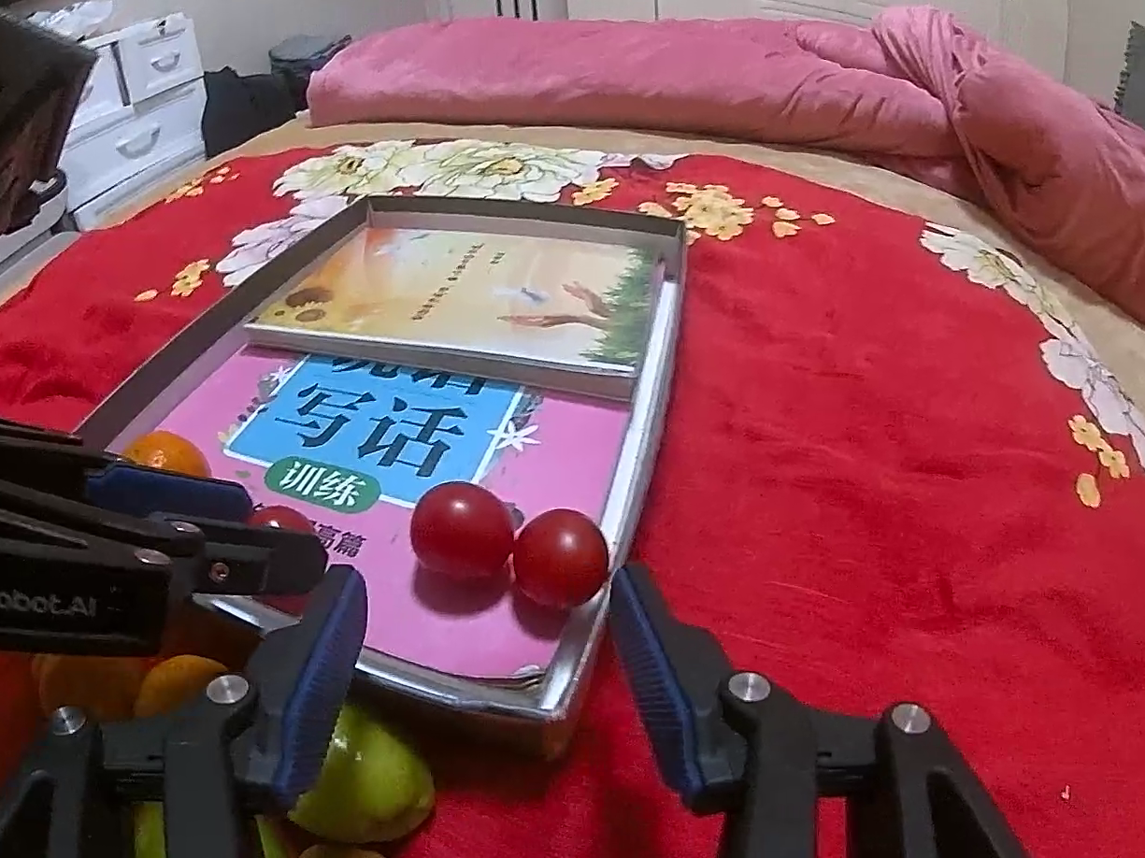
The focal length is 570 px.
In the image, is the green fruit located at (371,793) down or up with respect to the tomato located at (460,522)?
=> down
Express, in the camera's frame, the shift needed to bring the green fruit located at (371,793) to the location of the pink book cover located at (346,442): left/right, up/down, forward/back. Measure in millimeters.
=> left: 32; up: 81; forward: 117
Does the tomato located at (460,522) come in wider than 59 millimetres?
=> no
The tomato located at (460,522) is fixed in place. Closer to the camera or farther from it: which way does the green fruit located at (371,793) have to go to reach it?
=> farther
